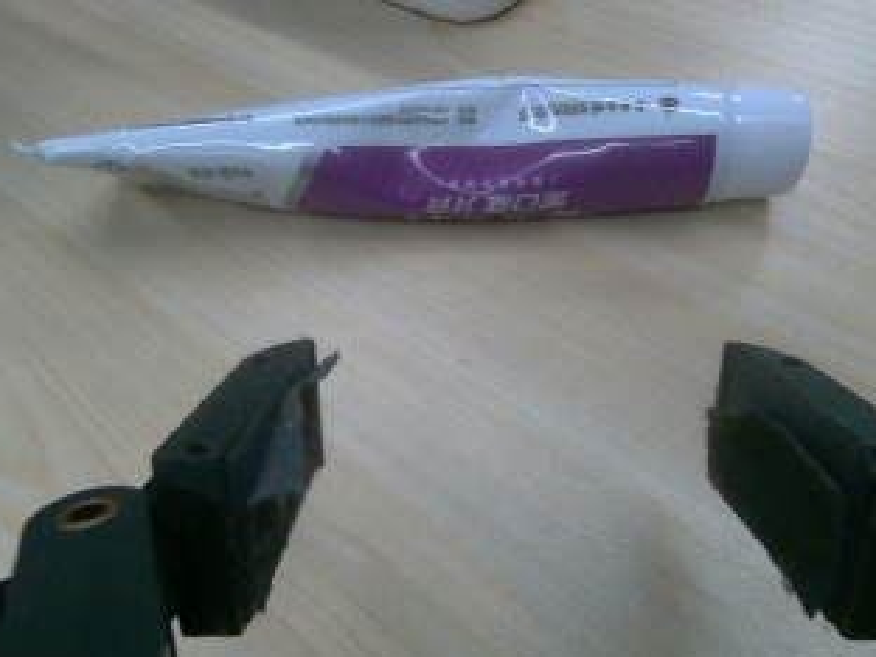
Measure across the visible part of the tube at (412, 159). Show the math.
Real size ≈ 3.2 cm
Edge pixels: (412, 88), (412, 217)
Size in the image = 217 − 88 = 129 px
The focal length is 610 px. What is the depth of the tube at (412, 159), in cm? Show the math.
Depth = focal length × real size ÷ size in the image = 610 × 3.2 ÷ 129 = 15.1 cm
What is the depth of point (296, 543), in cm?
13.1
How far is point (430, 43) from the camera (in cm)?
21.8
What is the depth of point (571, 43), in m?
0.211
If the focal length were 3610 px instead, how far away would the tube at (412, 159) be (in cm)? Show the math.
Depth = focal length × real size ÷ size in the image = 3610 × 3.2 ÷ 129 = 89.6 cm
